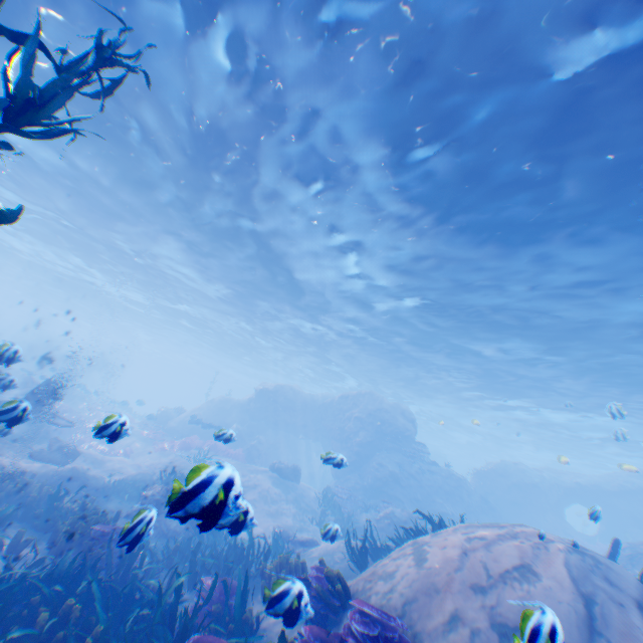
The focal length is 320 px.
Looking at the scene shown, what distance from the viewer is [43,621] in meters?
4.80

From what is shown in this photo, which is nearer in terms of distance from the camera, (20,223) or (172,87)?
(172,87)

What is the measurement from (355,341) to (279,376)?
2500 centimetres

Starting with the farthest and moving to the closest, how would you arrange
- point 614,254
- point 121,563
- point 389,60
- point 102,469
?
point 102,469 > point 614,254 > point 389,60 > point 121,563

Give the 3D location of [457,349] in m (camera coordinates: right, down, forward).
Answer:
(9.01, 1.83, 21.28)

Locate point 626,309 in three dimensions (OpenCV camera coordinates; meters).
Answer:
(12.49, -0.47, 13.17)

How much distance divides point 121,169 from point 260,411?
67.5 ft

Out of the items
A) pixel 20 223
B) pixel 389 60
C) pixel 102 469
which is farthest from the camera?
pixel 20 223

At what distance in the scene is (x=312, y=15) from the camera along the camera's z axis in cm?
737

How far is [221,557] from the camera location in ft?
29.6

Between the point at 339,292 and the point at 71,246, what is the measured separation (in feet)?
70.8

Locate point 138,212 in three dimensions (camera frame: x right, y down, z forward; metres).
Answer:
(-9.94, -5.91, 17.44)

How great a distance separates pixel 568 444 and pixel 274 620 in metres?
40.5

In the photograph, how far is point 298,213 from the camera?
13.7 meters

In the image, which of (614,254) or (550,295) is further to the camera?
(550,295)

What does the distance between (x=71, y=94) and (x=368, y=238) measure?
1143cm

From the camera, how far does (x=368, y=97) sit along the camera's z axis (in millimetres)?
8641

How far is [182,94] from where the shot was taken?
10.2 m

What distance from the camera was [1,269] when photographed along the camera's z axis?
3841cm

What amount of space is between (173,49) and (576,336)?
19.9m

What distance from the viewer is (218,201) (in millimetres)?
14539

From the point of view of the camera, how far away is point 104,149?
44.6 ft

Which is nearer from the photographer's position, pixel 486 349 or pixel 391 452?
pixel 486 349
